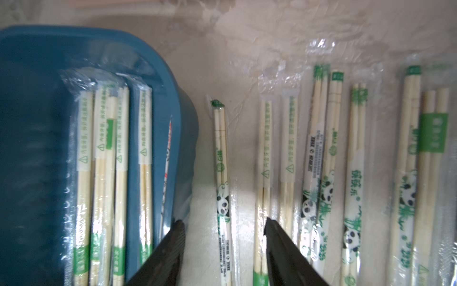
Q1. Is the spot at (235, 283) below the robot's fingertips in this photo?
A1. yes

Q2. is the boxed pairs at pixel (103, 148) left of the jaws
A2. yes

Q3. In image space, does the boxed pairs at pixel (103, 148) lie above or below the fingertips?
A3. above

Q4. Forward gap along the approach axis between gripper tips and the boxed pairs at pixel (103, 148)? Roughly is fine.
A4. 8 centimetres

